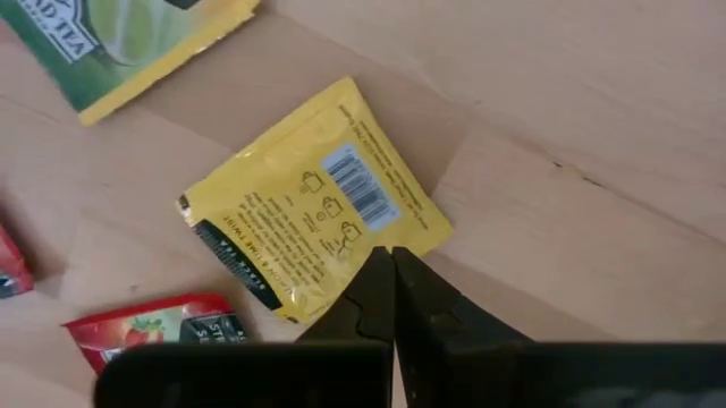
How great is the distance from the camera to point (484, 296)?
5.28 inches

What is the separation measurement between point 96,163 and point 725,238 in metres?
0.215

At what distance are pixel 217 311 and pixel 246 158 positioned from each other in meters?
0.063

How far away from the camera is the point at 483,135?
116 millimetres

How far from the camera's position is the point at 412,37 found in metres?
0.109

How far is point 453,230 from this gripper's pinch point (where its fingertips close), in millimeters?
29

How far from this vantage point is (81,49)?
4.47 inches

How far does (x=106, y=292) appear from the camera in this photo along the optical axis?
15.0 centimetres

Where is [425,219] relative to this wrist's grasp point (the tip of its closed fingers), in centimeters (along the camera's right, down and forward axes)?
(1.1, -1.3, 1.6)

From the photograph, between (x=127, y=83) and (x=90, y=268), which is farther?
(x=90, y=268)

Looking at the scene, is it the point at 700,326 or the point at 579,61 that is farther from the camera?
the point at 700,326

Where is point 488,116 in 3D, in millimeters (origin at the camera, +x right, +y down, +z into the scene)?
(39, -27, 114)

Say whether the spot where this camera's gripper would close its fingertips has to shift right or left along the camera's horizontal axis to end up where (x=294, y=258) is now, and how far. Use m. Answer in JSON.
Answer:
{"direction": "left", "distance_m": 0.034}

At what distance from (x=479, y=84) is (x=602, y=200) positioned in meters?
0.056

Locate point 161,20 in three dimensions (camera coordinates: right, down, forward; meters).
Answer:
(-0.060, -0.054, 0.110)

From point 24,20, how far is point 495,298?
177mm

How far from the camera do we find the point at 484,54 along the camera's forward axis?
108 mm

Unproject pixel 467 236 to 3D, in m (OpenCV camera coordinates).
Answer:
(0.037, 0.012, 0.127)

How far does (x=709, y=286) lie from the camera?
124mm

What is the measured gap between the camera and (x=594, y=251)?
124 mm

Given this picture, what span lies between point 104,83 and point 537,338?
175 millimetres

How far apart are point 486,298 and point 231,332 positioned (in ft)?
0.324

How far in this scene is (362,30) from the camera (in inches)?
4.30

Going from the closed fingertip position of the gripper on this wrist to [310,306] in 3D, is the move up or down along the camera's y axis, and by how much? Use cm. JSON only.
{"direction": "down", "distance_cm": 2.0}
